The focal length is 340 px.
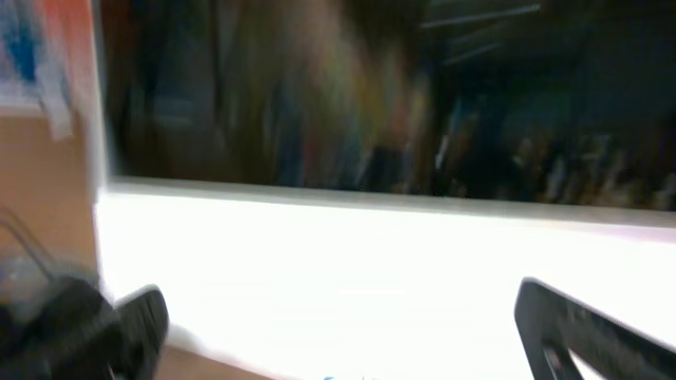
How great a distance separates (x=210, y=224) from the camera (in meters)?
0.78

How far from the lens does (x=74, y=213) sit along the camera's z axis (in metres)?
0.84

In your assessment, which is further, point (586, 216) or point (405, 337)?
point (405, 337)

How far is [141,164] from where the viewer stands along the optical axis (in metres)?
0.90

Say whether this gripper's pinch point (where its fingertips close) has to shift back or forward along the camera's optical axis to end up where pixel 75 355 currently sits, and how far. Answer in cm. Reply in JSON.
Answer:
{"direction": "back", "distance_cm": 3.1}

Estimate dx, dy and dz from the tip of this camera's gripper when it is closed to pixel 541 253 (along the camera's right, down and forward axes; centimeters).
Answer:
(30.4, 6.1, 40.6)

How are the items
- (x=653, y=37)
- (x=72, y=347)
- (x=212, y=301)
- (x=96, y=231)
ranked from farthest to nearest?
1. (x=96, y=231)
2. (x=212, y=301)
3. (x=653, y=37)
4. (x=72, y=347)

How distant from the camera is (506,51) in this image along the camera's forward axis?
55.3 cm

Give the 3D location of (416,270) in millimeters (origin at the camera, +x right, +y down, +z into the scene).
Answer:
(140, 140, 585)

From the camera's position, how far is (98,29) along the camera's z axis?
0.79 metres

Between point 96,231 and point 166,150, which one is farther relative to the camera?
point 96,231

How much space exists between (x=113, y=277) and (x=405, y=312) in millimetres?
817

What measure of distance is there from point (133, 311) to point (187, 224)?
2.610 feet

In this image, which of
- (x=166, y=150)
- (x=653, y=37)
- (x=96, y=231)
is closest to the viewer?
(x=653, y=37)

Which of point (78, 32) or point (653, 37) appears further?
point (78, 32)

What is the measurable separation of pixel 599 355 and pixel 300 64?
0.70m

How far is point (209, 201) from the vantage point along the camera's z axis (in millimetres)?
773

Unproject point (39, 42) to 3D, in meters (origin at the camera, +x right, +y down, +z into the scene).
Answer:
(-0.662, -0.327, 0.762)

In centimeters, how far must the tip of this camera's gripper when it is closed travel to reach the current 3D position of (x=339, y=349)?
64.1

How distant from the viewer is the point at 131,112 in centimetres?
88.9

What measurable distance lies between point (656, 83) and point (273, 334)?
31.35 inches

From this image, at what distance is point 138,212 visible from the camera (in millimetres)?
880

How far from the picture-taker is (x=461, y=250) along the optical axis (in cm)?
54.9

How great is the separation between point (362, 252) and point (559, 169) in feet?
1.16

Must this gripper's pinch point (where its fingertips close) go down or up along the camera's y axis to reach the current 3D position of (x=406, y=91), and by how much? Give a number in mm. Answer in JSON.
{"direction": "up", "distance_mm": 211}

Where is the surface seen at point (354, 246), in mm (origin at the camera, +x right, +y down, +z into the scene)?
(36, 106, 630)

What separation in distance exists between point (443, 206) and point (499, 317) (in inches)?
7.64
